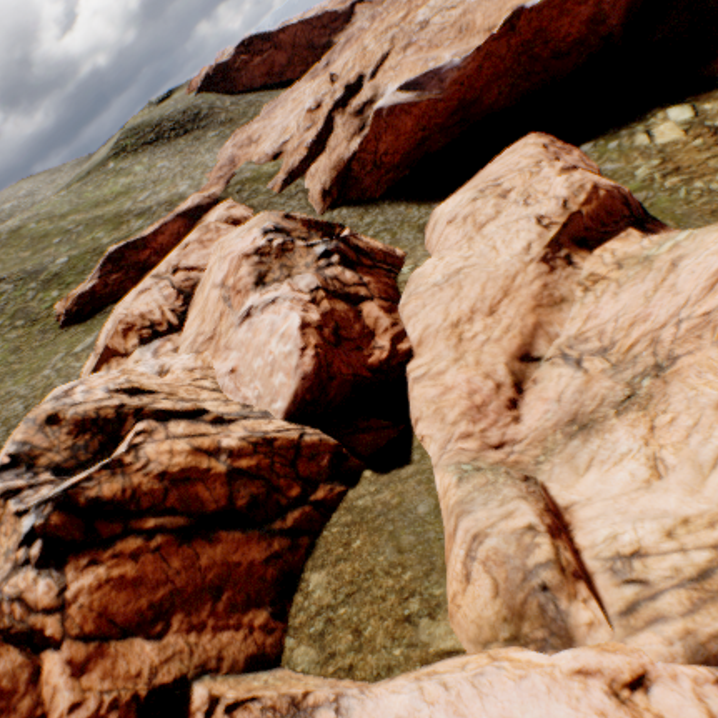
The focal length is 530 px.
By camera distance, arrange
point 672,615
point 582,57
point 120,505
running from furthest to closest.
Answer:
point 582,57
point 120,505
point 672,615

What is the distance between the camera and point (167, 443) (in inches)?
745

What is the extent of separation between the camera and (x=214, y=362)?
27.1m

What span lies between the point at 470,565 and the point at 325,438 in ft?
25.3

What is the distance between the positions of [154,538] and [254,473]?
4.21 metres

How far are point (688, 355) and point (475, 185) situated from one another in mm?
18420

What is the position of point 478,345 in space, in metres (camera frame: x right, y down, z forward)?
(4.74, -0.49, 22.32)

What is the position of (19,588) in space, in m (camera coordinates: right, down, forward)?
(-10.37, 7.00, 14.90)

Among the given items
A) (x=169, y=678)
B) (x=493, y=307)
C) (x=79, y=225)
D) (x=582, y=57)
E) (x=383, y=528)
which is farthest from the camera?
(x=79, y=225)

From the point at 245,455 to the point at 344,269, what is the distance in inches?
436

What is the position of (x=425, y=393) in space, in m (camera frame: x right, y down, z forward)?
(2.61, 1.47, 22.17)

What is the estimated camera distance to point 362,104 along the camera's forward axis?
40810 mm

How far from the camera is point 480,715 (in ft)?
41.1

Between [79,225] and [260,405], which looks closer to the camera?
[260,405]

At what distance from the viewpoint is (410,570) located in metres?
17.2

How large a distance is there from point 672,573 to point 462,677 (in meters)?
5.68

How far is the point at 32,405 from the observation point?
1201 inches

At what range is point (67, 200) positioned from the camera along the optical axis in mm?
63465

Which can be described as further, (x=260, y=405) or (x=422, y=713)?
(x=260, y=405)

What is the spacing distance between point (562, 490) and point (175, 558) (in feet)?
41.3

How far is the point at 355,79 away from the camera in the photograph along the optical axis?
159 ft

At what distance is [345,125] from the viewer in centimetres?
4098
